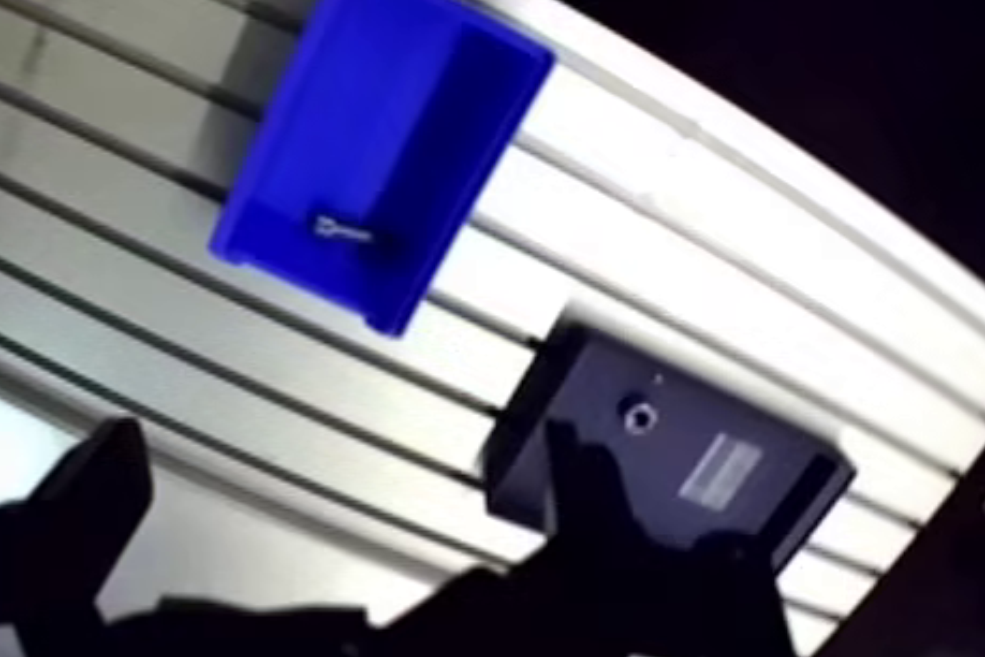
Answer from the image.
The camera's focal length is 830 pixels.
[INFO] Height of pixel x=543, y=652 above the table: 13.9 in.
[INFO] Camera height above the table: 16.8 in.
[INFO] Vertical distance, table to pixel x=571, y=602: 13.7 in.
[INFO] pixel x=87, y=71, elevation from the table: 0.0 in.
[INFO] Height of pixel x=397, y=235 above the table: 0.7 in.
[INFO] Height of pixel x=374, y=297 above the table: 1.3 in.
